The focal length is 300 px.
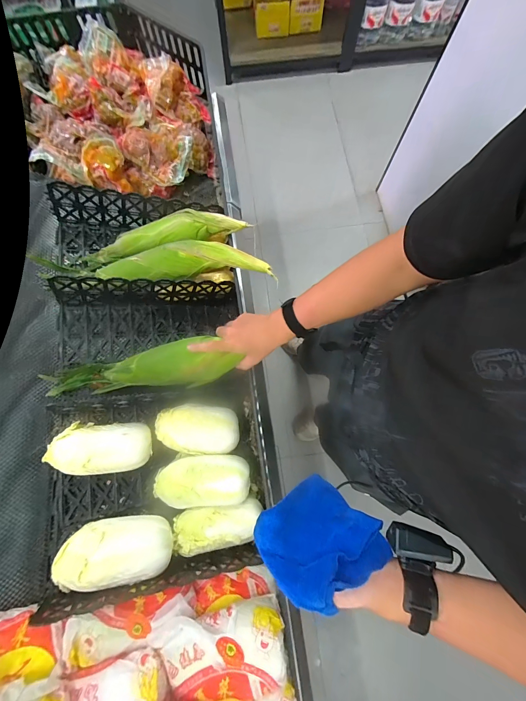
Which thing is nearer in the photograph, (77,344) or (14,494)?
(14,494)

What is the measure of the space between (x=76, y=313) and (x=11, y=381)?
171 millimetres

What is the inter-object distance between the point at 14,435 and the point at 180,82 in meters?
1.012

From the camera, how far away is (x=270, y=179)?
81.11 inches

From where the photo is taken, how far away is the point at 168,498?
544mm

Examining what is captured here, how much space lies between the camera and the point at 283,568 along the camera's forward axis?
0.381 meters

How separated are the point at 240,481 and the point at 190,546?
14.1 centimetres

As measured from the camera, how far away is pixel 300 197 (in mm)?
2156

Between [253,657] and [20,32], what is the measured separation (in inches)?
64.77

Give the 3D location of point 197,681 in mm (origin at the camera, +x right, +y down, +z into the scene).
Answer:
(-94, 474, 425)

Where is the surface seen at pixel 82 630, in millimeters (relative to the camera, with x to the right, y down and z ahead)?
(-262, 406, 430)

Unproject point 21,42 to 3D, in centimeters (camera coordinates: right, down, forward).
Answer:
(-73.9, -94.2, 90.7)

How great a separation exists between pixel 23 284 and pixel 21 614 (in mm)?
560

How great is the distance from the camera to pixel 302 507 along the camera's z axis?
16.45 inches

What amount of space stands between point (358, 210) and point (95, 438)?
1799mm

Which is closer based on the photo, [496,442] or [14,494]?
[496,442]

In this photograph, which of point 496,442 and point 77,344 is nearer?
point 496,442

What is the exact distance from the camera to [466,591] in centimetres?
33.8

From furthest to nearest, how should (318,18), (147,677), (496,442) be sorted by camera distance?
(318,18) > (147,677) > (496,442)

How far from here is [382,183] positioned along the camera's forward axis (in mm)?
1817

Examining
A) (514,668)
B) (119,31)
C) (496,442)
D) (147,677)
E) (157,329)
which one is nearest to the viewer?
(496,442)

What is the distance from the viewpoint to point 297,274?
1.565 meters

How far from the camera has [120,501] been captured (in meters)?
0.571
